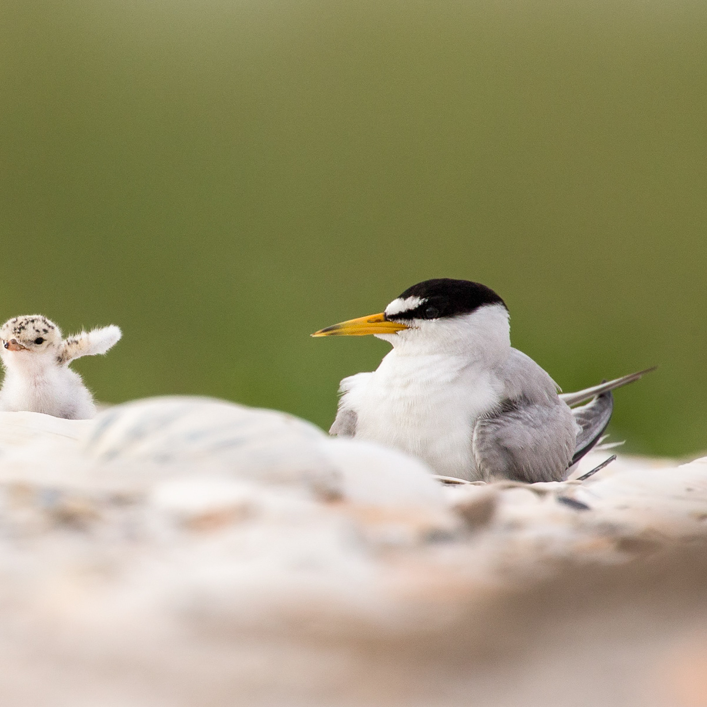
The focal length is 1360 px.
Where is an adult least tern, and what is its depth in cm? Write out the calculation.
Location: (466, 390)
Endpoints: (323, 330), (593, 444)
Span in pixels = sqrt((593 - 323)**2 + (444 - 330)**2) = 293 px
Actual span ~ 9.2 cm
Distance = focal length * actual span / span in pixels = 1360 * 9.2 / 293 = 42.7 cm
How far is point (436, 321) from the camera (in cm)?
42.6
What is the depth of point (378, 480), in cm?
31.1
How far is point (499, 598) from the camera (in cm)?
24.9
